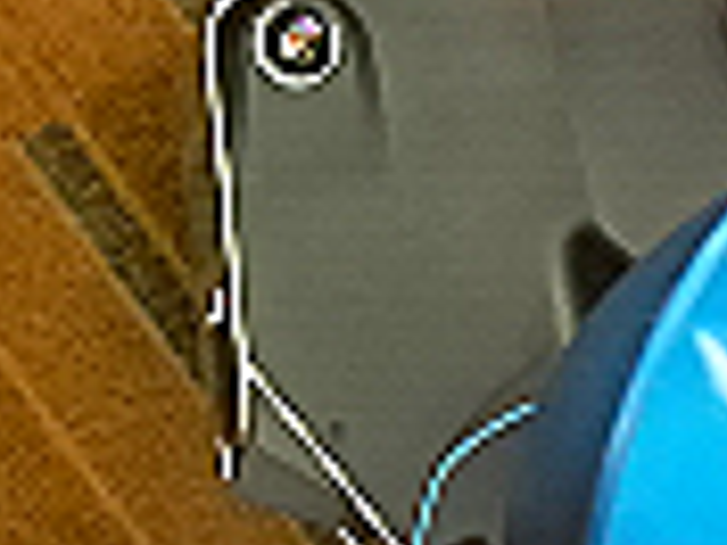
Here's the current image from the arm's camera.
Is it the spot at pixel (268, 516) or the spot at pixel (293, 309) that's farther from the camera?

The spot at pixel (268, 516)

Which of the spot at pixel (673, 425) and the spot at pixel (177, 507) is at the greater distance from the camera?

The spot at pixel (177, 507)

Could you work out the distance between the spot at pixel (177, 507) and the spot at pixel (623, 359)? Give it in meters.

About 0.654 metres

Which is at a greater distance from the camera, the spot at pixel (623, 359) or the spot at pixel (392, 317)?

The spot at pixel (392, 317)

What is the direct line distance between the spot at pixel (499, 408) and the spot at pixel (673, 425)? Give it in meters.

About 0.271 metres

